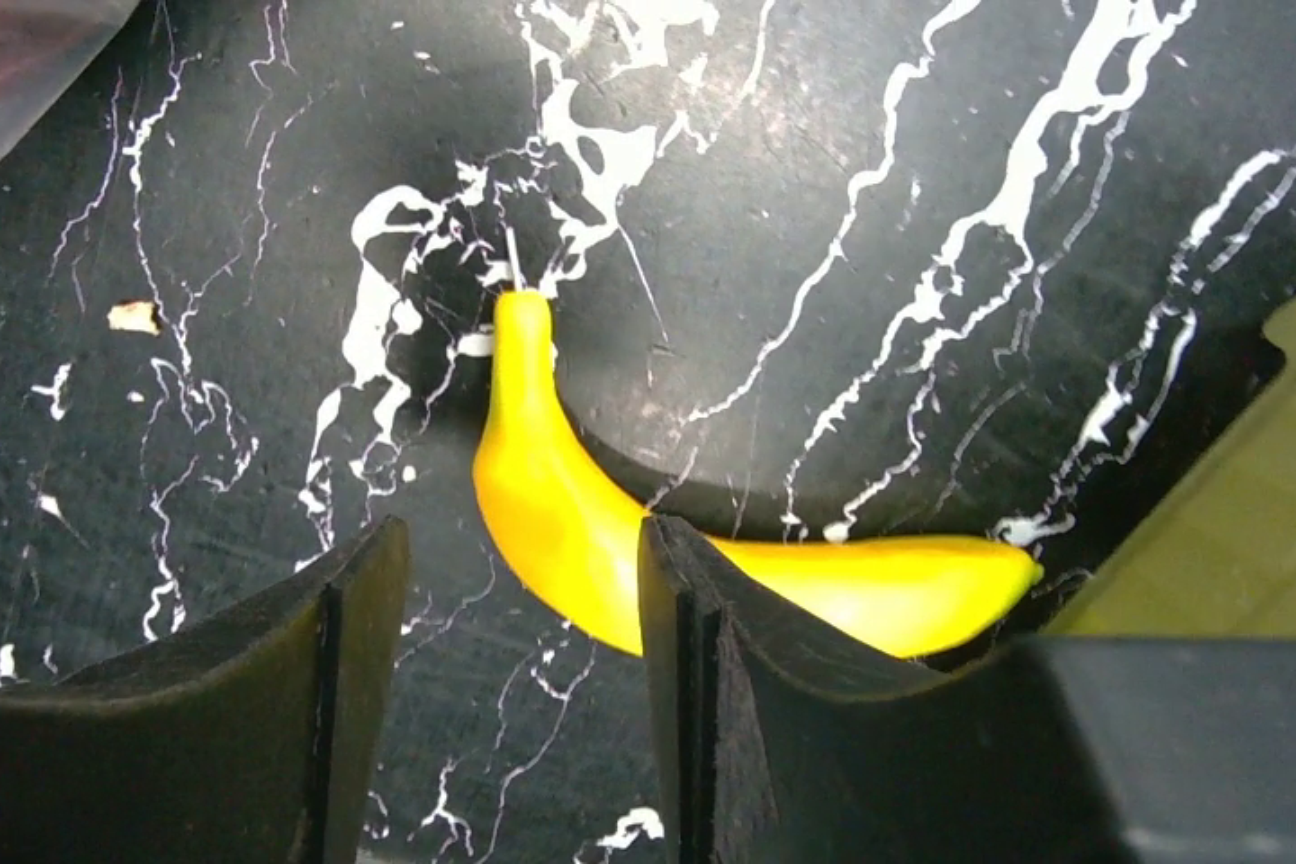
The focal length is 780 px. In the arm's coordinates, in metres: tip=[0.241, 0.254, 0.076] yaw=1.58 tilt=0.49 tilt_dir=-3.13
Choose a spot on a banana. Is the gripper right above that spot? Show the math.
Banana: at (909, 593)
Going straight down, the gripper lands at: (526, 441)
Offset right in the image ≈ 0.101 m
Offset up in the image ≈ -0.042 m
Image right, in the arm's axes = (cos(yaw), sin(yaw)) = (cos(1.58), sin(1.58)) = (-0.009, 1.000)
Image up, in the arm's axes = (-sin(yaw), cos(yaw)) = (-1.000, -0.009)
Move = offset right × image right + offset up × image up = 0.101 × (-0.009, 1.000) + (-0.042) × (-1.000, -0.009) = (0.041, 0.101) m
New position = tip + move = (0.241, 0.254) + (0.041, 0.101) = (0.282, 0.355) m
Distance to move = √(0.041² + 0.101²) = 0.109 m
Lined up (within 0.02 m)? 0.109 ≥ 0.02, so no
